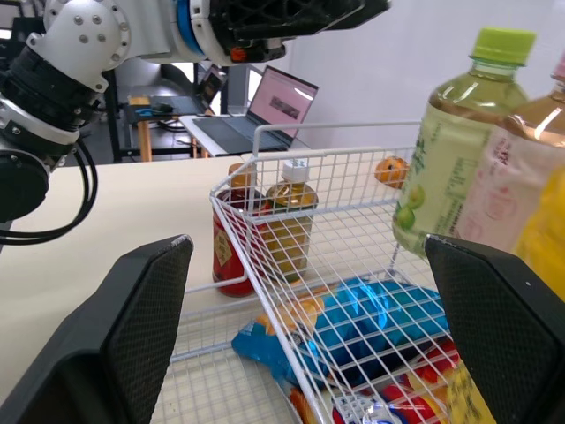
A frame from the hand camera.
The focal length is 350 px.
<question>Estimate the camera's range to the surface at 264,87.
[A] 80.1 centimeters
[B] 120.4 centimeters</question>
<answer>[B]</answer>
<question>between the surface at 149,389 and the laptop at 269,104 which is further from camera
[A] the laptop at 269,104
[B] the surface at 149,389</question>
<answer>[A]</answer>
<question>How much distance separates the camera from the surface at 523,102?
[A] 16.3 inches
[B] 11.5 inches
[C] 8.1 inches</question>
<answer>[C]</answer>
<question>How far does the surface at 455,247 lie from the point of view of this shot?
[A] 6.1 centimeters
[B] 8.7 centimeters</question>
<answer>[B]</answer>
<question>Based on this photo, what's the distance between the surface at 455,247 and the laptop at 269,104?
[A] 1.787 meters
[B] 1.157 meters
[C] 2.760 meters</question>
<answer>[B]</answer>
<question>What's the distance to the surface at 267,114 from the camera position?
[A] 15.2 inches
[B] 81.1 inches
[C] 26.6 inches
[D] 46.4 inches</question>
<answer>[D]</answer>
